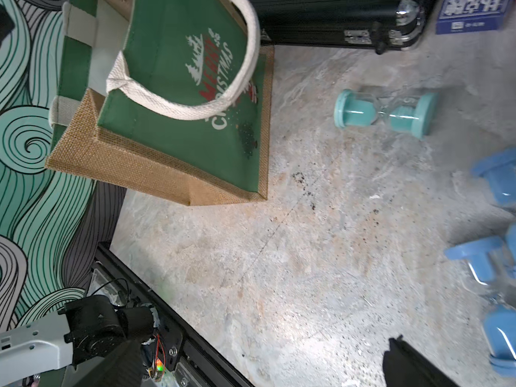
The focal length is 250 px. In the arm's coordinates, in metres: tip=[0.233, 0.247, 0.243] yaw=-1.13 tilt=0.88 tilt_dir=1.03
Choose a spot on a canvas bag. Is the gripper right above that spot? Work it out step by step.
Canvas bag: at (198, 162)
Going straight down, the gripper lands at: (376, 302)
Error right in the image ≈ -0.159 m
Error up in the image ≈ 0.149 m
Image right, in the arm's axes = (cos(yaw), sin(yaw)) = (cos(-1.13), sin(-1.13)) = (0.427, -0.904)
Image up, in the arm's axes = (-sin(yaw), cos(yaw)) = (0.904, 0.427)
Move = error right × image right + error up × image up = -0.159 × (0.427, -0.904) + 0.149 × (0.904, 0.427) = (0.067, 0.207) m
Goal = tip + move = (0.233, 0.247) + (0.067, 0.207) = (0.300, 0.454) m
Length of the move = √(0.067² + 0.207²) = 0.218 m
Lined up (within 0.02 m)? 0.218 ≥ 0.02, so no
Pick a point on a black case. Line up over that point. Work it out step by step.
Black case: at (306, 16)
Going straight down, the gripper lands at: (376, 302)
Error right in the image ≈ -0.042 m
Error up in the image ≈ 0.342 m
Image right, in the arm's axes = (cos(yaw), sin(yaw)) = (cos(-1.13), sin(-1.13)) = (0.427, -0.904)
Image up, in the arm's axes = (-sin(yaw), cos(yaw)) = (0.904, 0.427)
Move = error right × image right + error up × image up = -0.042 × (0.427, -0.904) + 0.342 × (0.904, 0.427) = (0.291, 0.184) m
Goal = tip + move = (0.233, 0.247) + (0.291, 0.184) = (0.524, 0.431) m
Length of the move = √(0.291² + 0.184²) = 0.344 m
Lined up to begin with (within 0.02 m)? 0.344 ≥ 0.02, so no
